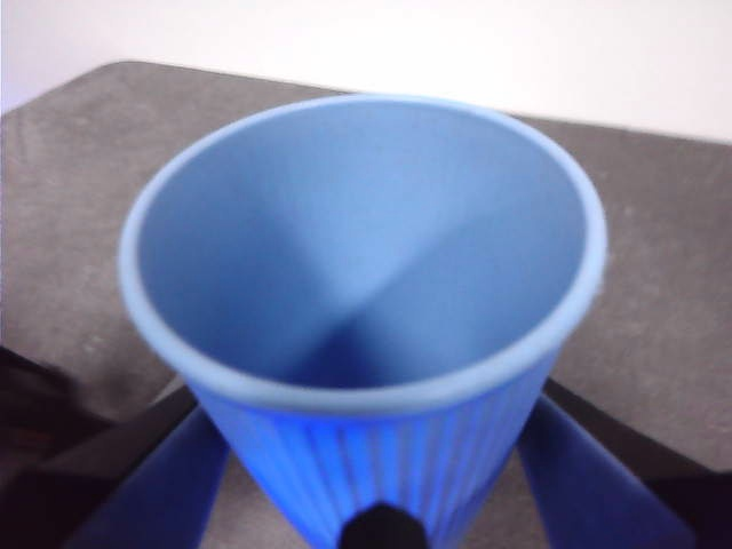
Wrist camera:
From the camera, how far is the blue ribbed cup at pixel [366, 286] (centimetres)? 13.5 centimetres
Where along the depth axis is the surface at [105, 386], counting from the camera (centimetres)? 39.6 centimetres
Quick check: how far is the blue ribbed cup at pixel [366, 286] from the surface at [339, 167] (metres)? 0.034 metres
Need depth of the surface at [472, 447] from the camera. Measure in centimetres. 7.2 centimetres
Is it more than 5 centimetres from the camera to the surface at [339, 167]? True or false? True
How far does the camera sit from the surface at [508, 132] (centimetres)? 9.5 centimetres
